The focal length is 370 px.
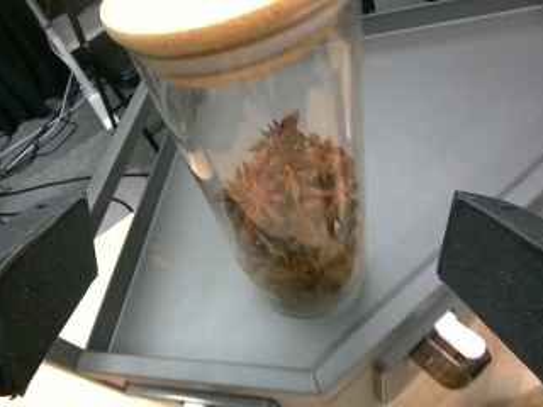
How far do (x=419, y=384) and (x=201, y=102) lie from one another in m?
0.272

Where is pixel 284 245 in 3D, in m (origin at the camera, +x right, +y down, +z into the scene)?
(0.005, 0.016, 0.143)

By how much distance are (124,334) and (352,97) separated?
7.19 inches

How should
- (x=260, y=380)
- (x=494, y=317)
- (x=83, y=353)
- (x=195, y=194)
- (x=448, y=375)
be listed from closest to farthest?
(x=494, y=317)
(x=260, y=380)
(x=83, y=353)
(x=448, y=375)
(x=195, y=194)

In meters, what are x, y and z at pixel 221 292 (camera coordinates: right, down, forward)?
(-0.029, 0.052, 0.212)

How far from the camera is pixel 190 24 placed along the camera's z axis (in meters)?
0.081

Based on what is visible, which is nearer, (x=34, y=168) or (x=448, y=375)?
(x=448, y=375)

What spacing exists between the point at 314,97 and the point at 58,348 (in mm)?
167

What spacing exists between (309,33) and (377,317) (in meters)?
0.126

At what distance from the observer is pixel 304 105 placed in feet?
0.334

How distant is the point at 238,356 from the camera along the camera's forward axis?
18.7 centimetres

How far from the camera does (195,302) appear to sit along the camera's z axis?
0.694ft

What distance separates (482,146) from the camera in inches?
9.31

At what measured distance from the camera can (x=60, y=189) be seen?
4.757ft

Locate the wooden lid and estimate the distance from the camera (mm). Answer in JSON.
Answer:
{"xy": [216, 29], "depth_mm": 80}

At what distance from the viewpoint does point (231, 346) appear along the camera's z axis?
19.1 centimetres

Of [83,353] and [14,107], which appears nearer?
[83,353]

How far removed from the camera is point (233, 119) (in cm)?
10.0
